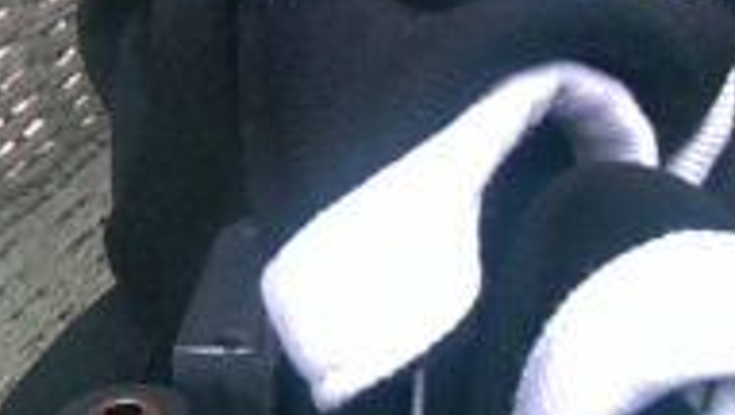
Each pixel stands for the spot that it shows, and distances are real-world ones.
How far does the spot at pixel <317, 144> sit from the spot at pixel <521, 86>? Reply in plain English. They're about 2.0 cm apart.
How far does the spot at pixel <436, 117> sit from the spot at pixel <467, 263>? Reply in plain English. They're about 1.3 cm apart.
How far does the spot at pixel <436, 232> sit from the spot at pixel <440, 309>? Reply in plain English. They're about 0.7 cm apart.
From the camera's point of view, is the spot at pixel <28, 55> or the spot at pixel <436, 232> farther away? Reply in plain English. The more distant is the spot at pixel <28, 55>.
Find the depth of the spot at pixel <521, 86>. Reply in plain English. The camera is 7.7 cm from the spot at pixel <521, 86>.
